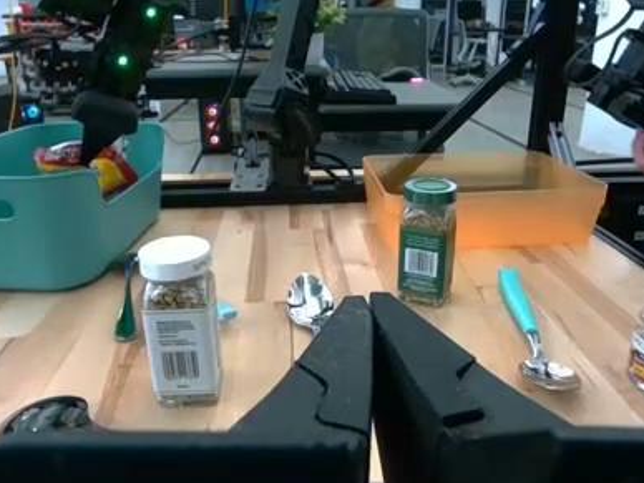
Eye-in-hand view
Operator: Which horizontal side of the teal handle near <512, 286> does the robot's hand occupy in the photo?
A. left B. right
Robot: A
Operator: Is the spice jar near <180, 311> right or left of the gripper's fingertips from this viewpoint?
A. right B. left
Robot: B
Operator: Would moving the gripper ahead by 0.5 m carry its fingertips past the teal handle near <512, 286>?
A. Yes B. No
Robot: A
Operator: Is advancing the gripper 0.081 m too little to take its fingertips up to the spice jar near <180, 311>?
A. Yes B. No
Robot: A
